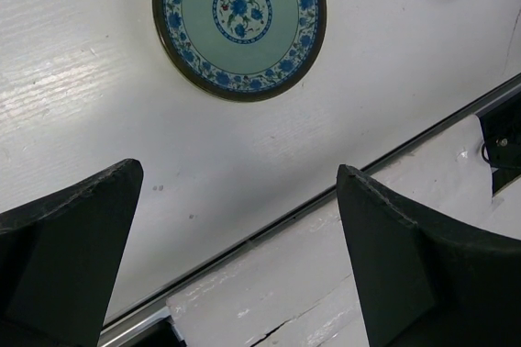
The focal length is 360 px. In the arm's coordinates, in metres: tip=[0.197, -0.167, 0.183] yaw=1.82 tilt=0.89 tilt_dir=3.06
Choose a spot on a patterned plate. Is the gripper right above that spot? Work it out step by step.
Patterned plate: at (239, 9)
Where the gripper would land: (171, 138)
Offset right in the picture ~ 0.054 m
Offset up in the picture ~ 0.109 m
Picture right, in the arm's axes = (cos(yaw), sin(yaw)) = (cos(1.82), sin(1.82)) = (-0.247, 0.969)
Picture up, in the arm's axes = (-sin(yaw), cos(yaw)) = (-0.969, -0.247)
Move = offset right * picture right + offset up * picture up = 0.054 * (-0.247, 0.969) + 0.109 * (-0.969, -0.247) = (-0.119, 0.025) m
New position = tip + move = (0.197, -0.167) + (-0.119, 0.025) = (0.078, -0.142) m
Length of the move = sqrt((-0.119)**2 + 0.025**2) = 0.122 m
Lined up (within 0.02 m)? 0.122 >= 0.02, so no
